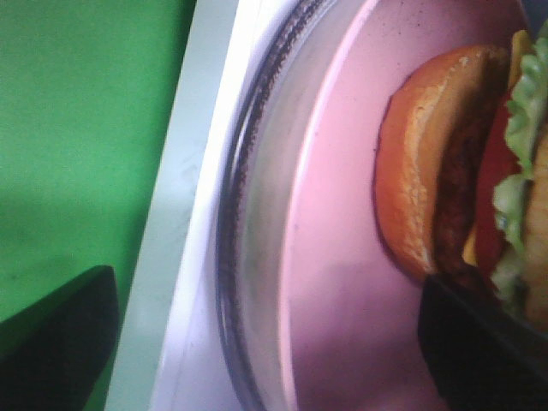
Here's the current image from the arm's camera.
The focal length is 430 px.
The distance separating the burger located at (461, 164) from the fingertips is 3.2 inches.
